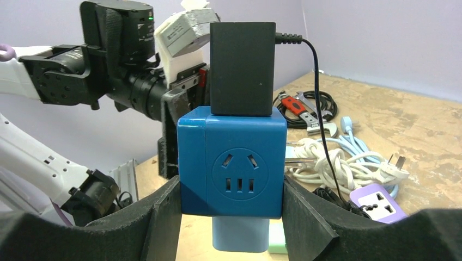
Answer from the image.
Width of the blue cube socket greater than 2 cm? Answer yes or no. Yes.
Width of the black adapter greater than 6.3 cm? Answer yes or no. No.
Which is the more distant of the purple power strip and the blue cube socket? purple power strip
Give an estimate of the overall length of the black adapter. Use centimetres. 4.8
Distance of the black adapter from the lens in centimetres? 12.2
